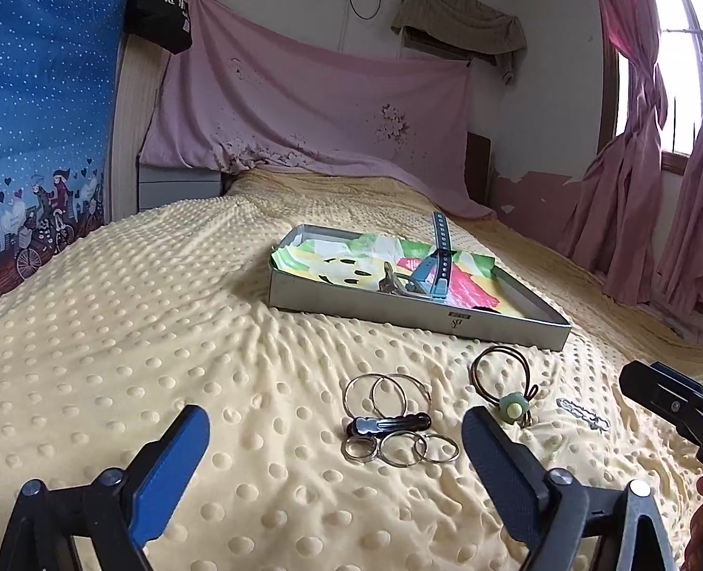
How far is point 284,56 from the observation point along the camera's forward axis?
4.676 ft

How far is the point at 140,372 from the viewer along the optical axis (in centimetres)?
16.6

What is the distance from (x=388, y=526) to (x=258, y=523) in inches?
2.35

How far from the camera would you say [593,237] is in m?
0.94

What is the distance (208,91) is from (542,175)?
5.522ft

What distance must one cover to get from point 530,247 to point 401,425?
4.075 ft

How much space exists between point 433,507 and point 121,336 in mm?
232

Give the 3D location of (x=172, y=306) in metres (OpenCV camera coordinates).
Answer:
(-0.153, 0.016, 0.250)

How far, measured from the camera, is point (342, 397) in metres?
0.21

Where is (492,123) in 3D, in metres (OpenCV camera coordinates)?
(0.881, -1.030, 1.718)

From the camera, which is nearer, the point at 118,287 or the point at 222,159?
the point at 118,287

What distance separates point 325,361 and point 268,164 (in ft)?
4.21

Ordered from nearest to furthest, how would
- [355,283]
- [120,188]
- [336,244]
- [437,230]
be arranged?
[437,230] → [355,283] → [336,244] → [120,188]

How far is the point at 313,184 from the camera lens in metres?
1.31

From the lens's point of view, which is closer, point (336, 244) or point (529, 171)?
point (336, 244)

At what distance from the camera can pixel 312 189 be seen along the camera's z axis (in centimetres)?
127.7

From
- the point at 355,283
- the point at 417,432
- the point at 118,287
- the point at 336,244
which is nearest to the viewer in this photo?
the point at 417,432

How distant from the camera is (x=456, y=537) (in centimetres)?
11.4

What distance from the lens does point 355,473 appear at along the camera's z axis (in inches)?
5.97

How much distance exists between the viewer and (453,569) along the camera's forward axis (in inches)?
3.82

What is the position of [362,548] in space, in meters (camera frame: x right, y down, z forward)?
(0.007, 0.113, 0.107)

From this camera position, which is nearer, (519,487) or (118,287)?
(519,487)

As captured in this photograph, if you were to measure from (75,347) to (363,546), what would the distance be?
0.720 feet
